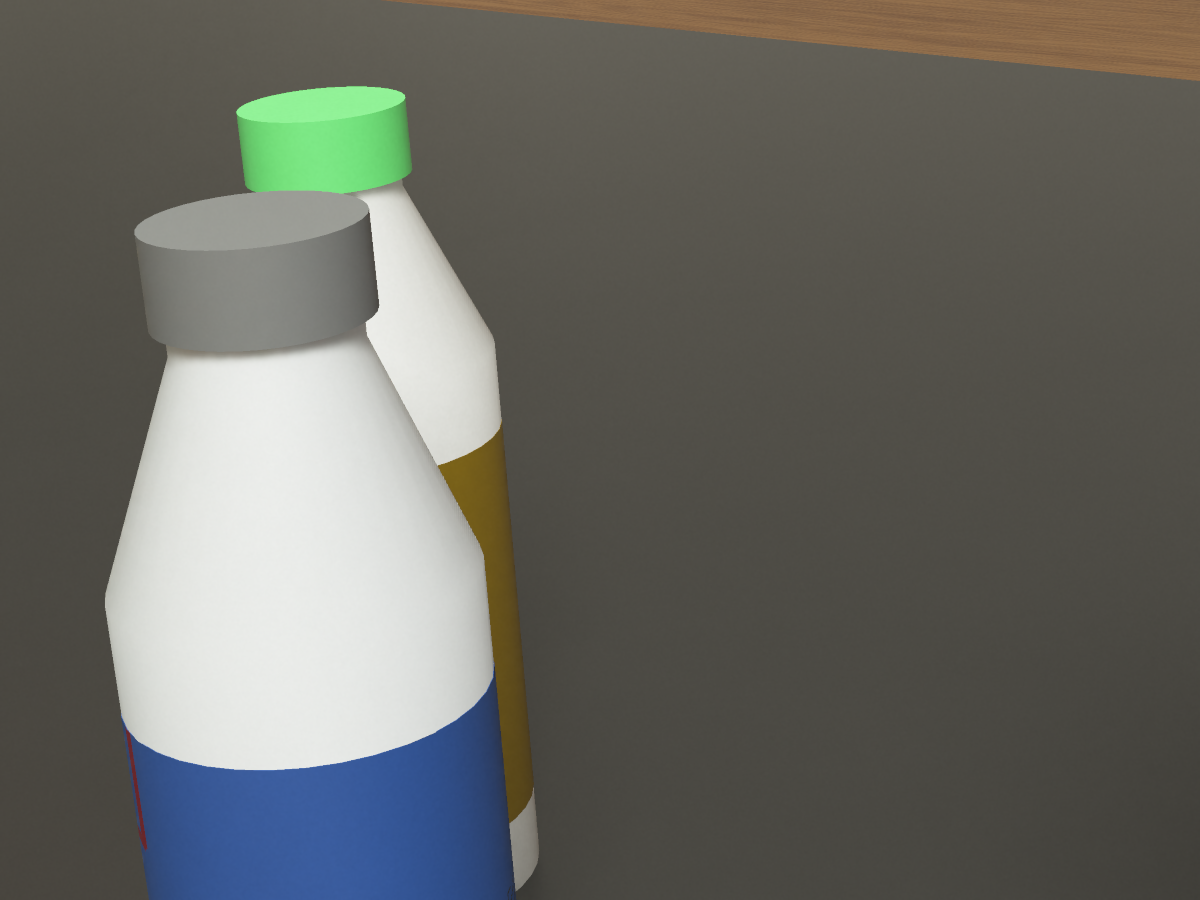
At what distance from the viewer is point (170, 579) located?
0.30 m

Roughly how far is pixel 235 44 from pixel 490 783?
3.680 feet

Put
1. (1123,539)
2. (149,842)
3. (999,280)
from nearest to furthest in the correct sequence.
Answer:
(149,842) → (1123,539) → (999,280)

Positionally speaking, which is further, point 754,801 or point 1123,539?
point 1123,539

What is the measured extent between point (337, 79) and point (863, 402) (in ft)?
2.03

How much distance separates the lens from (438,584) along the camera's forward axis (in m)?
0.31

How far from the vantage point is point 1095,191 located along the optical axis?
3.063ft

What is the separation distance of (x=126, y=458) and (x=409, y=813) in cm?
42.3

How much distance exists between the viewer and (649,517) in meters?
0.64

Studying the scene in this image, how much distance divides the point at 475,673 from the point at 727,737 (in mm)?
206

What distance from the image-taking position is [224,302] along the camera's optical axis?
293mm

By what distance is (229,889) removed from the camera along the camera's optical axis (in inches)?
12.24

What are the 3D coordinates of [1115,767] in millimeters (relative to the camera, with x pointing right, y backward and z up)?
(106, -490, -66)

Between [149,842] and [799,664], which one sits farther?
[799,664]

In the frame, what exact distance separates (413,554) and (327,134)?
4.95 inches

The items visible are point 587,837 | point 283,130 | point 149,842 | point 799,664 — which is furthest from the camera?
point 799,664

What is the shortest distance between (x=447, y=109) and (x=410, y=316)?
2.519 ft

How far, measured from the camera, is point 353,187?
41.3cm

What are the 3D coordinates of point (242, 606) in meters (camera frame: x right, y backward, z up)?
(-0.045, -0.298, -0.020)

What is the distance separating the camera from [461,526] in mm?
317

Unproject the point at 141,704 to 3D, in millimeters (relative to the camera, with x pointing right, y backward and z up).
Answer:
(-60, -310, -33)

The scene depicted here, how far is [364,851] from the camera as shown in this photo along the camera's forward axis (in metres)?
0.31

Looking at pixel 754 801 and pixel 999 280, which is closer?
pixel 754 801
